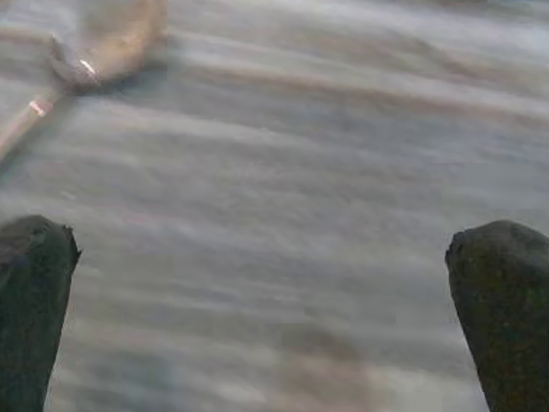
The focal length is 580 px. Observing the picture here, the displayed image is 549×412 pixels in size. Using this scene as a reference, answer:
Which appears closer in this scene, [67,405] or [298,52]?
[67,405]

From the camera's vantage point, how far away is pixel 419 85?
0.276 meters

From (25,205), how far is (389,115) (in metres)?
0.152

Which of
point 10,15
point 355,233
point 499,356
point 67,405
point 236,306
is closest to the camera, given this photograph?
point 499,356

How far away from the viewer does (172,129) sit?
211 mm

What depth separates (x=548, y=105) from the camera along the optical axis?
0.279m

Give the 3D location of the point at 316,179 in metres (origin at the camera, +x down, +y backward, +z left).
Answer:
(-0.009, -0.203, -0.014)

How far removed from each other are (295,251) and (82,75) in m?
0.106

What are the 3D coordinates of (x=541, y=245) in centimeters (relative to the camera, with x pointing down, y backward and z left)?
(0.6, -8.9, -3.9)

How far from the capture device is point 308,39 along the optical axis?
0.301m

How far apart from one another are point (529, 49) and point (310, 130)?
0.573ft

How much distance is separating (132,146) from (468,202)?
0.385 feet

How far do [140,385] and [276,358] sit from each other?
0.033 metres

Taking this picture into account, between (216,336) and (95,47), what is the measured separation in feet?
0.421

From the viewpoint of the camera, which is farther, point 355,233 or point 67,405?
point 355,233

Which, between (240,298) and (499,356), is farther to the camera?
(240,298)

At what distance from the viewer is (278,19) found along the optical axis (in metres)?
0.317

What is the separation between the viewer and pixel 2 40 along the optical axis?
24.5cm

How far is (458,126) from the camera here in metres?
0.250

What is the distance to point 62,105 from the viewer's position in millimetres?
210

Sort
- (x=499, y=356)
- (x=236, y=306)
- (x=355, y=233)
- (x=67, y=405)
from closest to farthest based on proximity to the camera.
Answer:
(x=499, y=356) → (x=67, y=405) → (x=236, y=306) → (x=355, y=233)

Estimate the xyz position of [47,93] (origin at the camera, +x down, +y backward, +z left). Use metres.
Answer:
(-0.043, -0.214, 0.086)

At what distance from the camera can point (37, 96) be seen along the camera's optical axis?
21.2 cm
